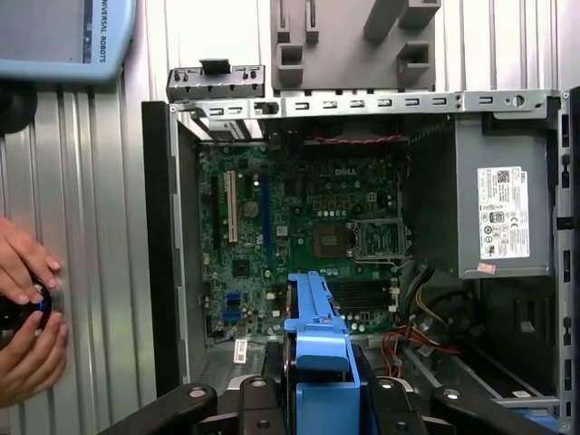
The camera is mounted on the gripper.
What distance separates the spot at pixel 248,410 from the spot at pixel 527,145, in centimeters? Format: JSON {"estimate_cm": 31.6}
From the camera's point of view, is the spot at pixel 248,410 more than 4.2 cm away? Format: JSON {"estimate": true}
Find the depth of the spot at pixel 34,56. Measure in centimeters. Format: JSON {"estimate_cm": 42.2}
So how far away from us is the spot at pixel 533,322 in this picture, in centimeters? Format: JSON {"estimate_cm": 30.7}
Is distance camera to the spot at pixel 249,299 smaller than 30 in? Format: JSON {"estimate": true}
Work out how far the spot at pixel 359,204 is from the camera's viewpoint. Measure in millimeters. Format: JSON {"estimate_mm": 444}
